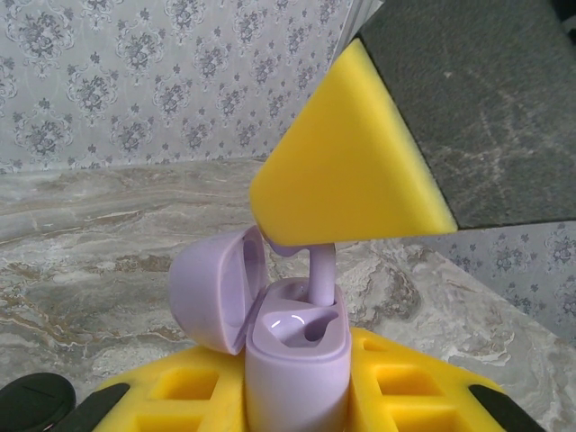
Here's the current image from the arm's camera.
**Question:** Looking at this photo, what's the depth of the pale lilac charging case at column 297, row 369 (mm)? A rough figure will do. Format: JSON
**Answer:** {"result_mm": 59}

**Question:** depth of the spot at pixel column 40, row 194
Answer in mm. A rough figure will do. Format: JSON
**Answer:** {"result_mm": 421}

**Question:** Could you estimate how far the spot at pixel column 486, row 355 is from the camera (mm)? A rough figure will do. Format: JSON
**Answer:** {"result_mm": 431}

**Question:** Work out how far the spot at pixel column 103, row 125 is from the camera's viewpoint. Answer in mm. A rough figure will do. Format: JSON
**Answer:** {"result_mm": 511}

